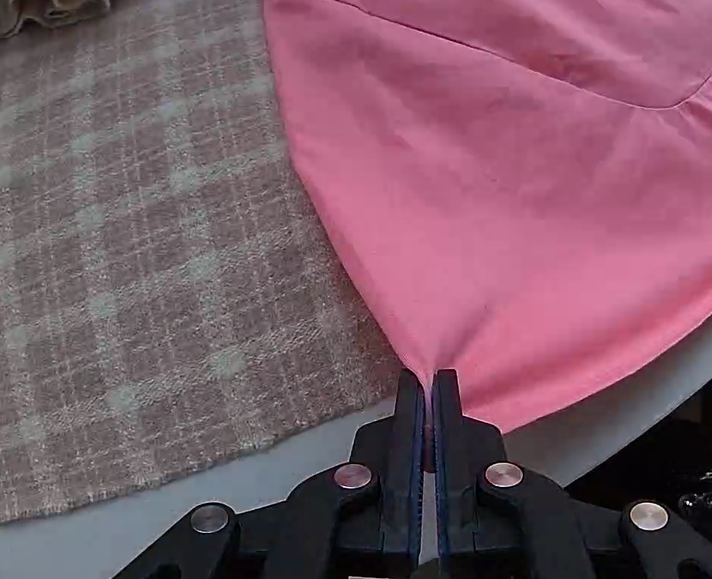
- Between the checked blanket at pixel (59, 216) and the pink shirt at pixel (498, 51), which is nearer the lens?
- the checked blanket
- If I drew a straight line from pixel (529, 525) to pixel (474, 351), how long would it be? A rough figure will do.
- about 4 in
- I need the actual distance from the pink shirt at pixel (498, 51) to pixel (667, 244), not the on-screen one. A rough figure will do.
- about 5 in
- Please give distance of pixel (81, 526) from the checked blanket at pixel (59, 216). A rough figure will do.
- about 5 in
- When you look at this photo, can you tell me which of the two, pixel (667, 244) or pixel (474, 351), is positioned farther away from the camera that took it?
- pixel (667, 244)
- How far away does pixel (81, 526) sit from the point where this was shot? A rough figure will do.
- about 6 in
